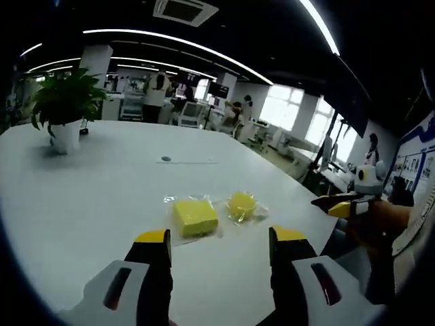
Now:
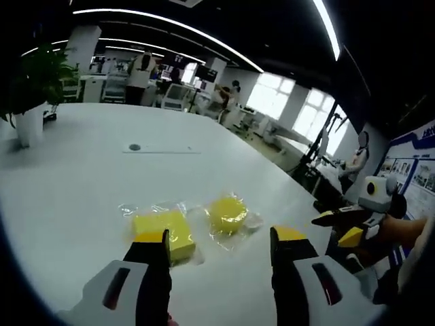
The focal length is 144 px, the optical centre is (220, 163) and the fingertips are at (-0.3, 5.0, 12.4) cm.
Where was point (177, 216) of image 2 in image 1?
[206, 203]
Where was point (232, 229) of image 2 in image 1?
[244, 216]
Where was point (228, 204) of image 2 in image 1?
[242, 198]
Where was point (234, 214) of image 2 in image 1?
[246, 206]
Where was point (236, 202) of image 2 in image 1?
[248, 197]
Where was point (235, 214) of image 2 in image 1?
[247, 206]
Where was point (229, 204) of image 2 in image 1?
[242, 199]
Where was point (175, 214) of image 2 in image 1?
[204, 203]
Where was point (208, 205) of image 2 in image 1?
[227, 199]
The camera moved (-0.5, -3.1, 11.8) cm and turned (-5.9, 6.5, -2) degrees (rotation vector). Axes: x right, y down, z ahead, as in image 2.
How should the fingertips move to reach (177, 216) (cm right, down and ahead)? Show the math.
Match in image 1: (206, 203)
Lens distortion: too large to triangulate
Estimated depth ~ 22.4 cm
Right of the camera ~ -7.3 cm
Down from the camera ~ 9.1 cm
Offset = (right, down, depth) - fingertips = (-7.3, 9.1, 22.4) - (-0.3, 5.0, 12.4) = (-7.0, 4.1, 10.0) cm
Would the fingertips close on that exact spot? no
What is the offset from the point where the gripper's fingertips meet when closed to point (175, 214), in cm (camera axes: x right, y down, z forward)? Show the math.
Match in image 1: (204, 203)
Lens distortion: too large to triangulate
Estimated depth ~ 22.7 cm
Right of the camera ~ -7.6 cm
Down from the camera ~ 8.8 cm
Offset = (right, down, depth) - fingertips = (-7.6, 8.8, 22.7) - (-0.3, 5.0, 12.4) = (-7.3, 3.8, 10.3) cm
Would the fingertips close on that exact spot? no
